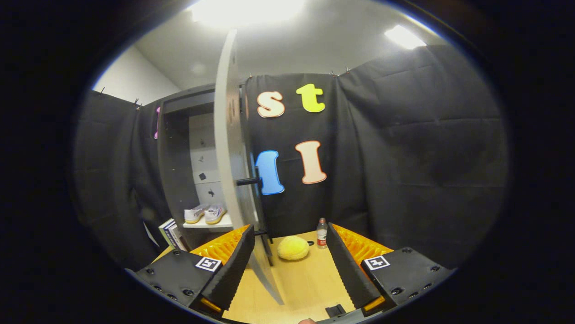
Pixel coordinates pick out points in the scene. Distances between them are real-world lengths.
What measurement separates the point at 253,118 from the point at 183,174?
2.038 ft

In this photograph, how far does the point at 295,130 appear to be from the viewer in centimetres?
102.3

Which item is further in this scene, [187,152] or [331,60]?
[331,60]

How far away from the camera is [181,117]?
630mm

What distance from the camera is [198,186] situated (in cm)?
73.4

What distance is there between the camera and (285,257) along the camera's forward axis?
1.993 feet

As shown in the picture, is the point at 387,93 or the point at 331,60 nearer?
the point at 387,93

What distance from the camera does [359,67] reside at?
2.684 ft

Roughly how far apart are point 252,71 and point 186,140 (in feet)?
2.841

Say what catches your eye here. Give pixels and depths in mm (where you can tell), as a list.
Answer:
- ceiling (293,47)
- wooden floor (311,281)
- open shoe cabinet (179,170): 591 mm
- door (232,148)

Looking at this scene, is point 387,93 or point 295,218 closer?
point 387,93

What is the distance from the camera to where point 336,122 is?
3.391 ft

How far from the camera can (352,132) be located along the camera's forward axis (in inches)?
38.91

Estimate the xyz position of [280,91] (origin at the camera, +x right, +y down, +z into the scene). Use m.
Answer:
(-0.057, -0.607, 1.016)

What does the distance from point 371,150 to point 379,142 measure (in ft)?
0.297

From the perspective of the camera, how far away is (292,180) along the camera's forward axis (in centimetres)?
101.4

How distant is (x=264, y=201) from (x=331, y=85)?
1171mm

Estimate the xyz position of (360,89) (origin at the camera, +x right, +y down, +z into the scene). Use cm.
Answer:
(51.8, -61.0, 86.3)
